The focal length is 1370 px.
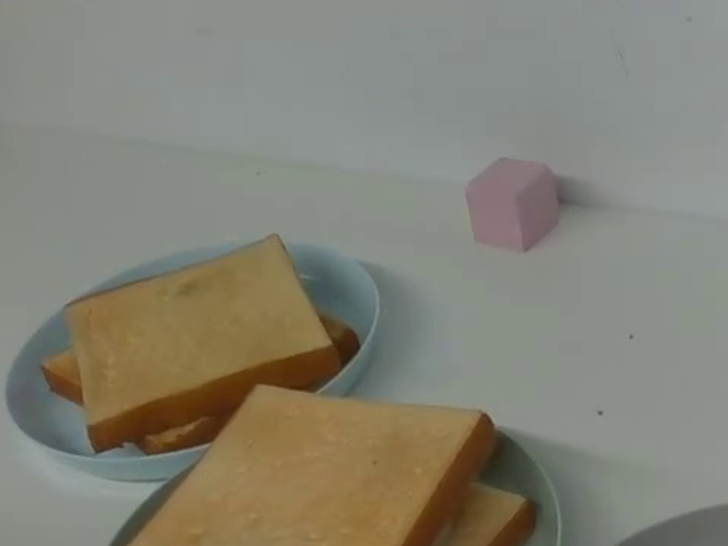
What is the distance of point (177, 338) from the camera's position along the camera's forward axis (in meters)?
0.654

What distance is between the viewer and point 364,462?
20.61 inches

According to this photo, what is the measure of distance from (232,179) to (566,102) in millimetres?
238

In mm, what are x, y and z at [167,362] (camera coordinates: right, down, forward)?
(-90, 41, 638)

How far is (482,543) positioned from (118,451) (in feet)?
0.678

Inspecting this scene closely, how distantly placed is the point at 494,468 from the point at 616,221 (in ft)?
0.688

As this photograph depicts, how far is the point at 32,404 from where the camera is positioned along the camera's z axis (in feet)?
2.229

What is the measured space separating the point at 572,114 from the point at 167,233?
252 millimetres

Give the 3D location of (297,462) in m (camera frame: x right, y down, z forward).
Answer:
(-0.026, 0.074, 0.538)

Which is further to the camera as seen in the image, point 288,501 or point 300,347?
point 300,347

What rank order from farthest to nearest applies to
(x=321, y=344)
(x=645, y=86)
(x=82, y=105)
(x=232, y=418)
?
(x=82, y=105)
(x=645, y=86)
(x=321, y=344)
(x=232, y=418)

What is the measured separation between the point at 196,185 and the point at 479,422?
389mm

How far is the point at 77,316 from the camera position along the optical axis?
0.692m

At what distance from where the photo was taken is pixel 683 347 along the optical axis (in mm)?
618

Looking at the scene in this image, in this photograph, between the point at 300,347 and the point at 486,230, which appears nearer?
the point at 300,347

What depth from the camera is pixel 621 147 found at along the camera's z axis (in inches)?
28.01

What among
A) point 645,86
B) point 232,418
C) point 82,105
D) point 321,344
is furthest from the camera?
point 82,105

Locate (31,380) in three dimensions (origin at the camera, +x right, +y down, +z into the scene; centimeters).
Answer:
(-16.5, 5.4, 69.5)

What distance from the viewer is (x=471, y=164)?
0.776m

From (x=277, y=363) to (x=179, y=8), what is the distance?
0.299 metres

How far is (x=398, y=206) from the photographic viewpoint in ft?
2.578

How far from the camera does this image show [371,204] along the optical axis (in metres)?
0.796

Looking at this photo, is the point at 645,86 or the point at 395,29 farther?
the point at 395,29
